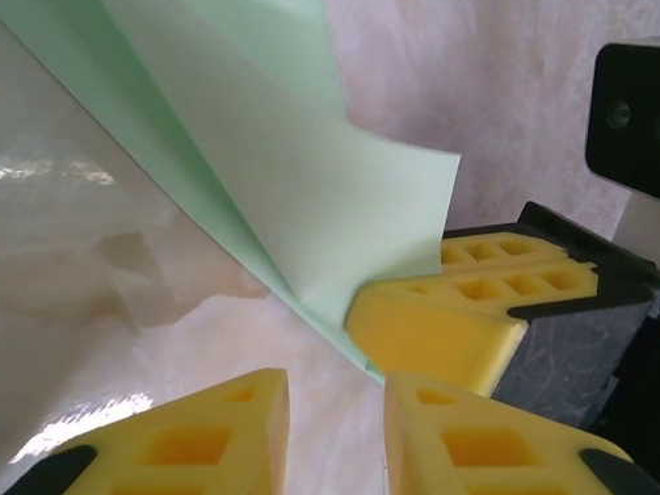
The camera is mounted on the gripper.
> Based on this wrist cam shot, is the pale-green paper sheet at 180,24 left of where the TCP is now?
Yes
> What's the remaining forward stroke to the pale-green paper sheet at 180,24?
Still 0.037 m.
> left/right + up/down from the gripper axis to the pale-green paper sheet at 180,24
It's 0.031 m to the left and 0.060 m up.
